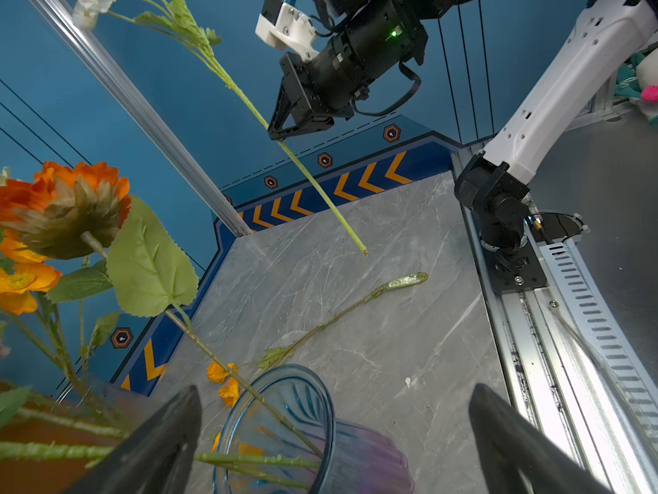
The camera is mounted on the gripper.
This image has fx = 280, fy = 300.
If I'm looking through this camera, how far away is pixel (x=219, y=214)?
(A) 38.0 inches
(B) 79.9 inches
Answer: (A) 38.0 inches
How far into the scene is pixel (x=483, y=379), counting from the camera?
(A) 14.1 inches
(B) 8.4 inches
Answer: (A) 14.1 inches
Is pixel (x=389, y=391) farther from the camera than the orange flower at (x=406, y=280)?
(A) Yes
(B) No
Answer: (B) No
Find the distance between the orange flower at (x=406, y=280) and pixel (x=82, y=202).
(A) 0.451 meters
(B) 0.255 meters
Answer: (A) 0.451 meters
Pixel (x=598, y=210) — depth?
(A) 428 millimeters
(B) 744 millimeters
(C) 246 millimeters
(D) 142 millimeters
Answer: (A) 428 millimeters
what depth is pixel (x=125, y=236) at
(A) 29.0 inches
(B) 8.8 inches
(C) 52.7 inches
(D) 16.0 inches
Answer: (B) 8.8 inches
